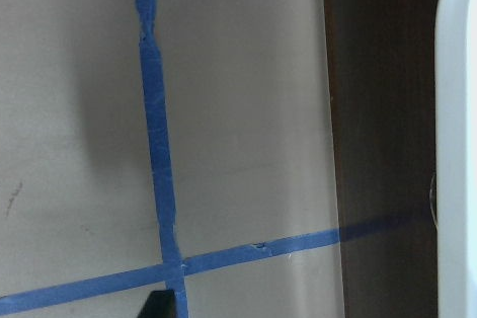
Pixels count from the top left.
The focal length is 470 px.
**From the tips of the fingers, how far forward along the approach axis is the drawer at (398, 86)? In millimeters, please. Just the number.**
48

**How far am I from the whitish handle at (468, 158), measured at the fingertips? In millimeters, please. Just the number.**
72

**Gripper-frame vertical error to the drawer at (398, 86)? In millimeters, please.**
71 up

